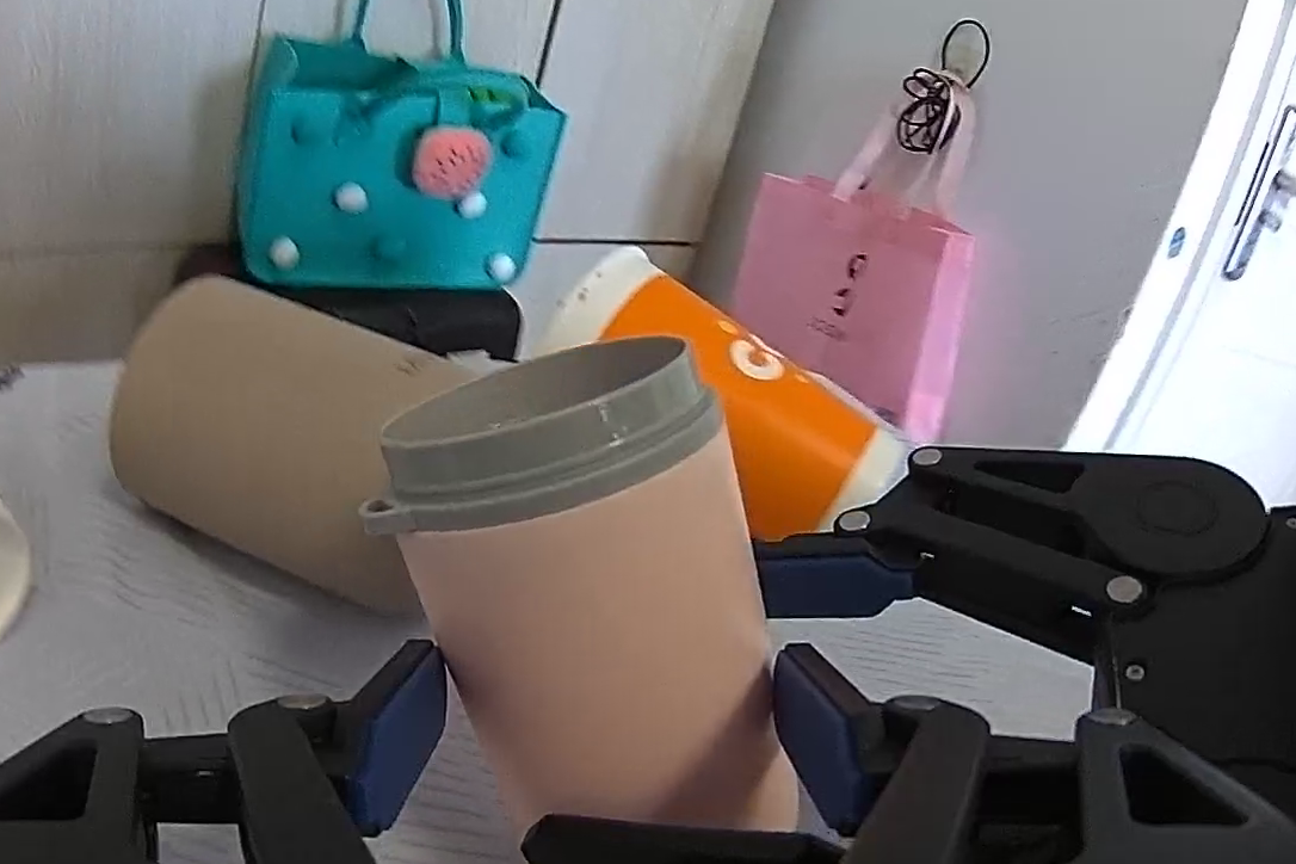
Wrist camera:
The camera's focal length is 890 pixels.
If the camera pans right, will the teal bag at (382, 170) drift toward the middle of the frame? no
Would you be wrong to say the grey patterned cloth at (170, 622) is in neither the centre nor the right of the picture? no
